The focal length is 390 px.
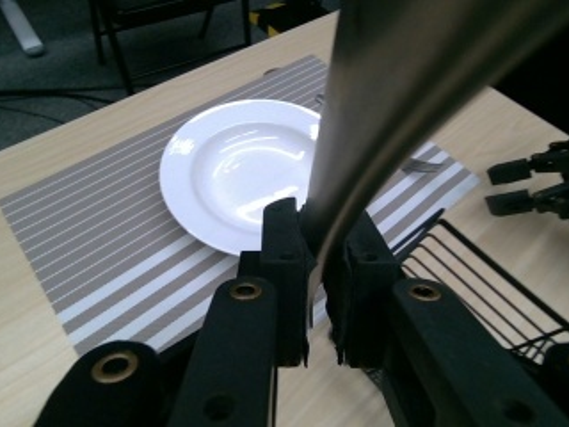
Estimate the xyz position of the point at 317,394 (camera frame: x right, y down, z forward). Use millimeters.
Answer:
(27, 147, 313)

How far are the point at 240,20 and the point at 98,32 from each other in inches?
25.55

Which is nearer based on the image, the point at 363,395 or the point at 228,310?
the point at 228,310

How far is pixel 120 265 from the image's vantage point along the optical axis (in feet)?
1.17

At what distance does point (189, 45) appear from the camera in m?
1.55

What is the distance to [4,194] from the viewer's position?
388 mm

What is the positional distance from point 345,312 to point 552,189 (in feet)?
1.22

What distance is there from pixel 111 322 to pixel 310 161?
0.26 meters

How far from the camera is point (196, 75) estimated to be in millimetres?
523

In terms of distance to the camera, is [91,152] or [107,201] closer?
[107,201]

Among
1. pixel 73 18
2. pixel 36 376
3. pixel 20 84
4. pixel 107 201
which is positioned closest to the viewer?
pixel 36 376

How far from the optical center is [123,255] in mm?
363

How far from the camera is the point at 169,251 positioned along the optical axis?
37.0 centimetres

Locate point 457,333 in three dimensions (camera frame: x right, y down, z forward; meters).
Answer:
(0.028, 0.019, 0.062)

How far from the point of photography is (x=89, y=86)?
54.61 inches

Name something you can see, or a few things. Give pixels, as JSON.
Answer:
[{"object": "knife", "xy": [400, 88]}]

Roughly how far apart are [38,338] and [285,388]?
20.9 centimetres

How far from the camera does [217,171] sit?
419 millimetres
